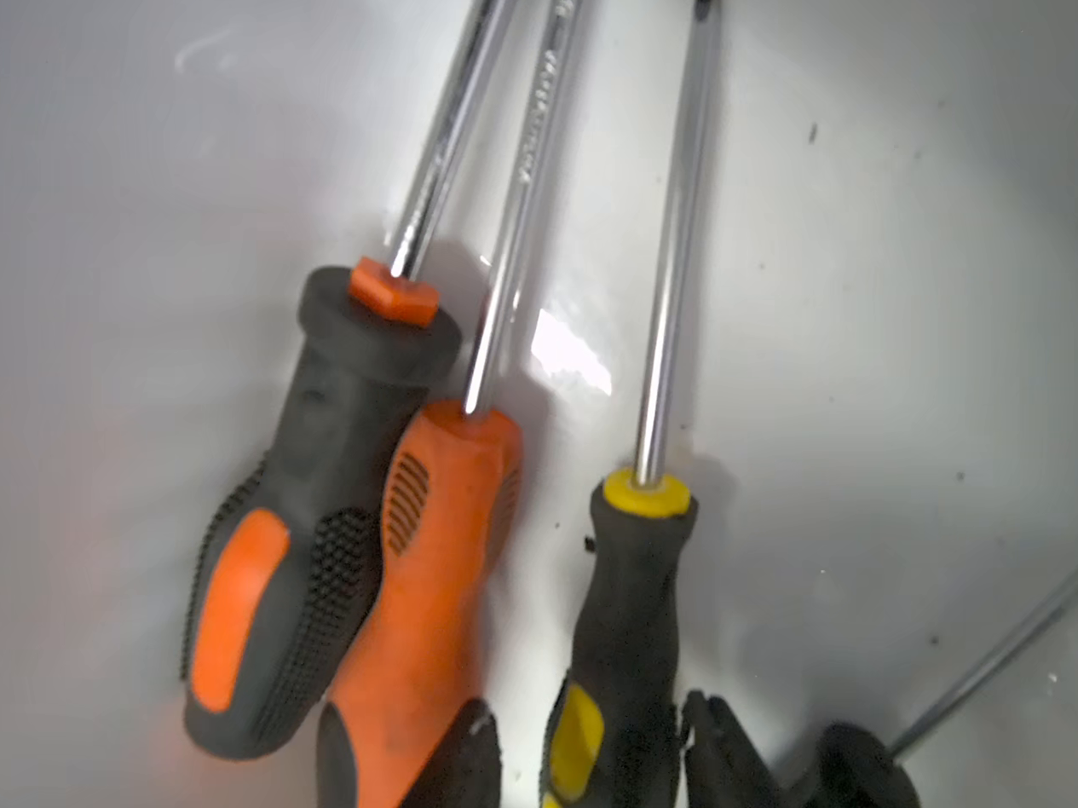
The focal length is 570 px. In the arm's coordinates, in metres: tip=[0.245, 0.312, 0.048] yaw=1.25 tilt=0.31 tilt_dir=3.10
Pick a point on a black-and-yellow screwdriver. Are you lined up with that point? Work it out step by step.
Black-and-yellow screwdriver: pixel (625, 622)
Where the gripper would land: (592, 705)
Offset right in the picture ≈ 0.005 m
Offset up in the picture ≈ 0.015 m
Picture right, in the arm's axes = (cos(yaw), sin(yaw)) = (cos(1.25), sin(1.25)) = (0.315, 0.949)
Picture up, in the arm's axes = (-sin(yaw), cos(yaw)) = (-0.949, 0.315)
Move = offset right × picture right + offset up × picture up = 0.005 × (0.315, 0.949) + 0.015 × (-0.949, 0.315) = (-0.013, 0.009) m
Target = tip + move = (0.245, 0.312) + (-0.013, 0.009) = (0.232, 0.321) m
Length of the move = √((-0.013)² + 0.009²) = 0.016 m
Lined up (within 0.02 m)? 0.016 < 0.02, so yes
